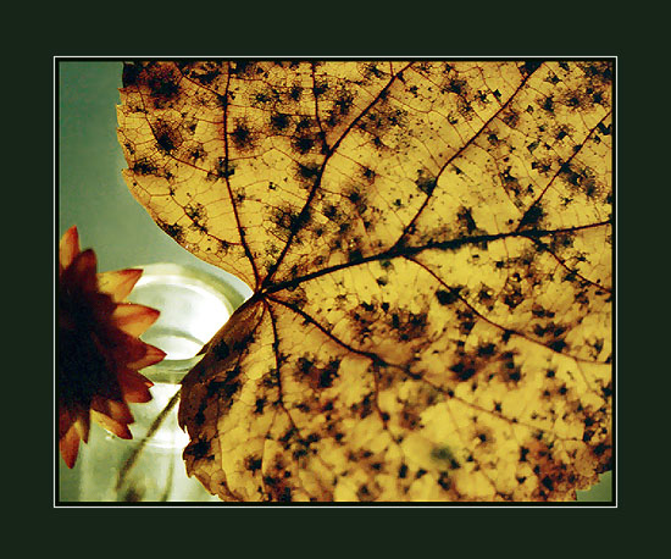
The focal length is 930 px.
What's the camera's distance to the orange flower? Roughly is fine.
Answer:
21 centimeters
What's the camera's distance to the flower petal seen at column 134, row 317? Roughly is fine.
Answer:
21 centimeters
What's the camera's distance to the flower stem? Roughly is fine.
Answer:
21 centimeters
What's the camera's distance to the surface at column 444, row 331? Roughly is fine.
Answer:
21 centimeters
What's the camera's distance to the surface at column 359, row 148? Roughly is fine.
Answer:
21 centimeters
